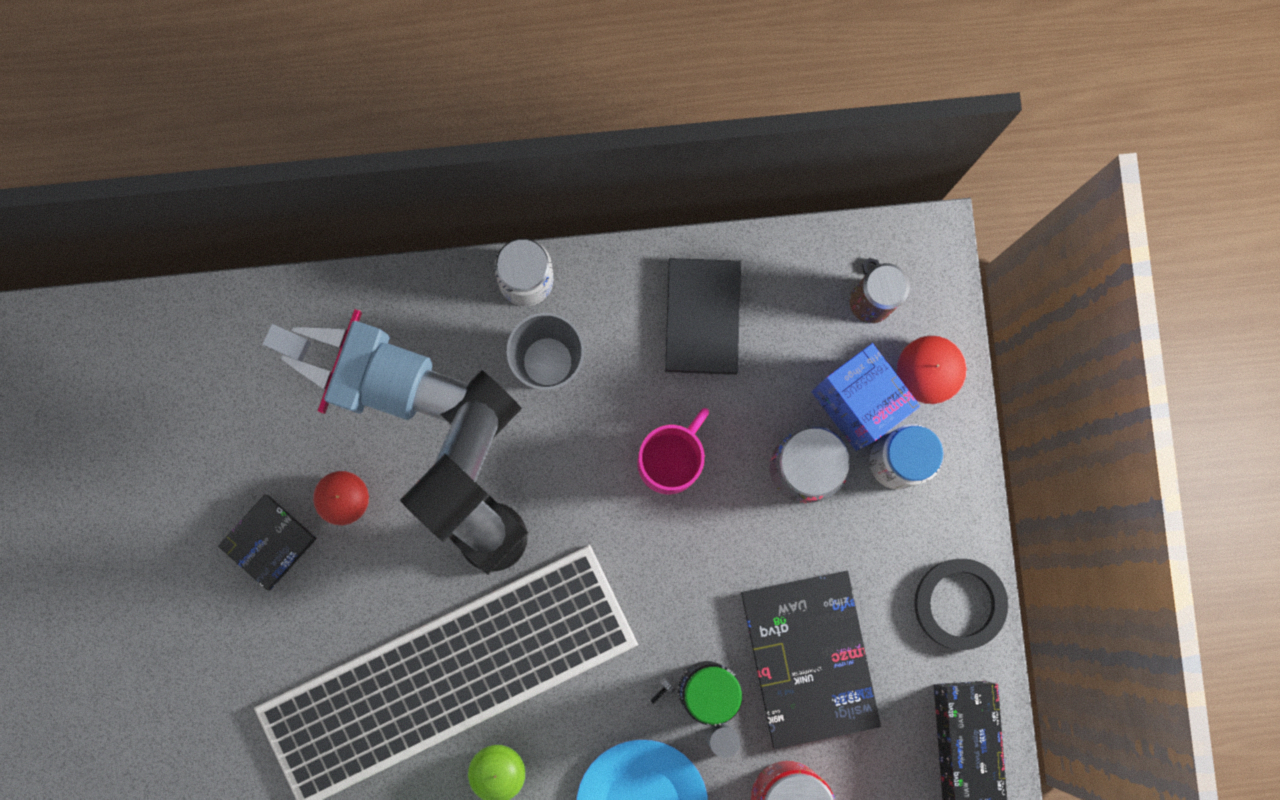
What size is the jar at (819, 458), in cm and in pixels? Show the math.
Real size: about 9.3 cm
Opposite edges: (773, 482), (845, 446)
Size in pixels = sqrt((845 - 773)^2 + (482 - 446)^2) = 80 px
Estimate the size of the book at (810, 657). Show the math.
Real size: about 18.5 cm
Opposite edges: (794, 581), (827, 737)
Size in pixels = sqrt((827 - 794)^2 + (737 - 581)^2) = 159 px
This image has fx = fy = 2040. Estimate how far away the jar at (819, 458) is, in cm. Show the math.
Depth = focal length * real size / size in pixels = 2040 * 9.3 / 80 = 237.2 cm
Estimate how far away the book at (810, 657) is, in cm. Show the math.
Depth = focal length * real size / size in pixels = 2040 * 18.5 / 159 = 237.4 cm
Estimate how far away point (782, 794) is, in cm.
223.9
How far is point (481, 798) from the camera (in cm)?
234.2
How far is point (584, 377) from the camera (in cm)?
242.6
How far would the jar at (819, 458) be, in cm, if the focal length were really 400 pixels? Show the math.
Depth = focal length * real size / size in pixels = 400 * 9.3 / 80 = 46.5 cm
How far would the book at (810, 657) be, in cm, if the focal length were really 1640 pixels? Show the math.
Depth = focal length * real size / size in pixels = 1640 * 18.5 / 159 = 190.8 cm
